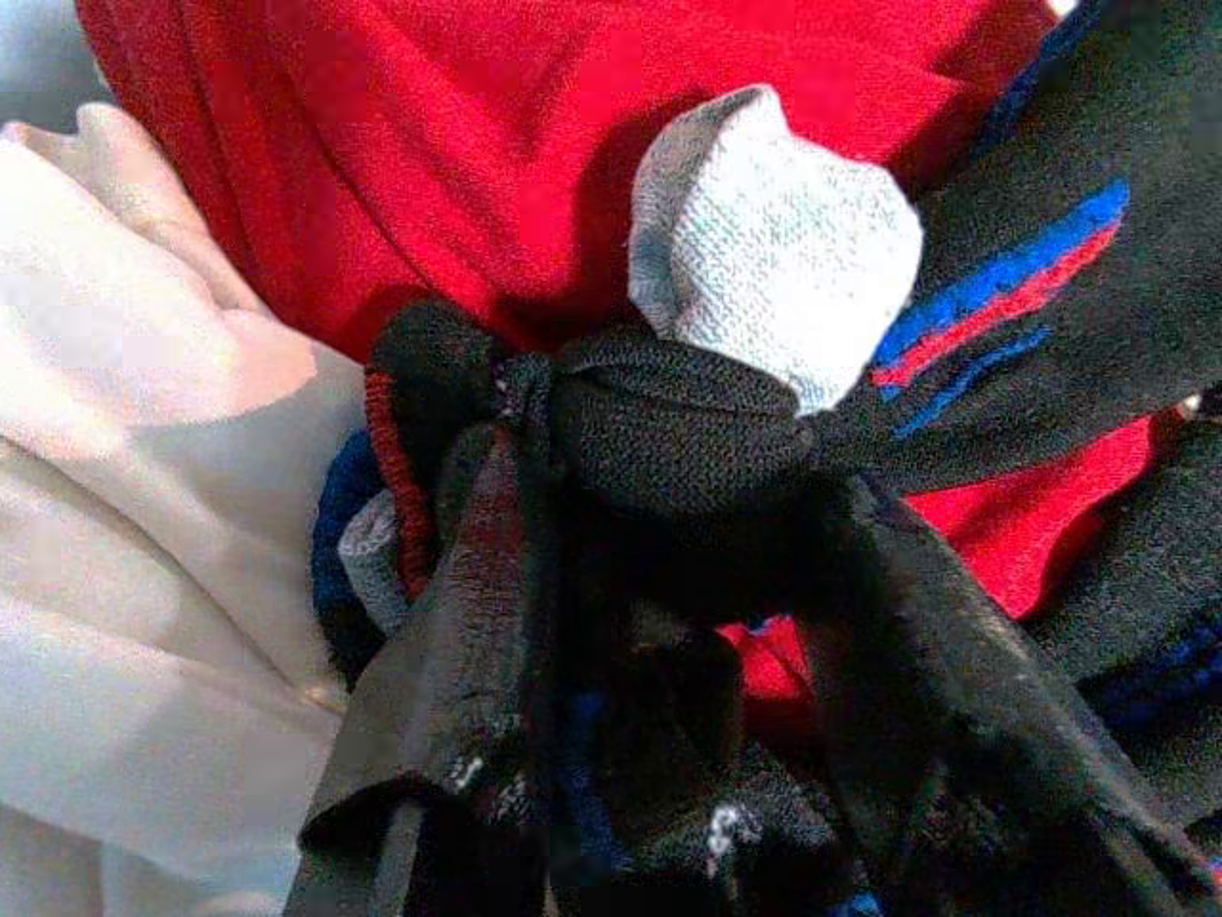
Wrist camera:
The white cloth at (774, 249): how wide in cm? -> 3.3 centimetres
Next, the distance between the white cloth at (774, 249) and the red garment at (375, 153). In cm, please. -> 5.7 centimetres
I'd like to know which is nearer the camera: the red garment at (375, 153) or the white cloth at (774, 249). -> the white cloth
